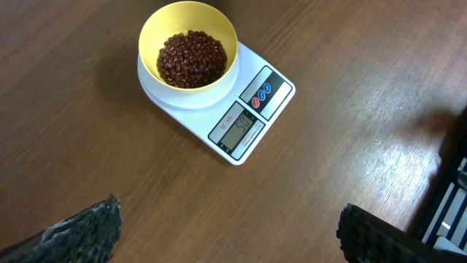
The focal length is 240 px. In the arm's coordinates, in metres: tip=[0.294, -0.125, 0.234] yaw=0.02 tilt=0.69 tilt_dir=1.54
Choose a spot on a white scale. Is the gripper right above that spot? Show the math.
White scale: pixel (229, 114)
Going straight down, the gripper lands at: (225, 196)
Gap right in the image: about 0.004 m
Gap up in the image: about 0.114 m
Image right, in the arm's axes = (cos(yaw), sin(yaw)) = (cos(0.02), sin(0.02)) = (1.000, 0.020)
Image up, in the arm's axes = (-sin(yaw), cos(yaw)) = (-0.020, 1.000)
Move = gap right * image right + gap up * image up = 0.004 * (1.000, 0.020) + 0.114 * (-0.020, 1.000) = (0.002, 0.114) m
Target = tip + move = (0.294, -0.125) + (0.002, 0.114) = (0.296, -0.011) m
Distance to move = sqrt(0.002^2 + 0.114^2) = 0.114 m
Lined up (within 0.02 m)? 0.114 >= 0.02, so no
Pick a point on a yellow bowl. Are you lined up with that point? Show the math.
Yellow bowl: pixel (182, 17)
Going straight down, the gripper lands at: (225, 196)
Gap right in the image: about -0.061 m
Gap up in the image: about 0.233 m
Image right, in the arm's axes = (cos(yaw), sin(yaw)) = (cos(0.02), sin(0.02)) = (1.000, 0.020)
Image up, in the arm's axes = (-sin(yaw), cos(yaw)) = (-0.020, 1.000)
Move = gap right * image right + gap up * image up = -0.061 * (1.000, 0.020) + 0.233 * (-0.020, 1.000) = (-0.066, 0.232) m
Target = tip + move = (0.294, -0.125) + (-0.066, 0.232) = (0.228, 0.107) m
Distance to move = sqrt((-0.066)^2 + 0.232^2) = 0.241 m
Lined up (within 0.02 m)? 0.241 >= 0.02, so no
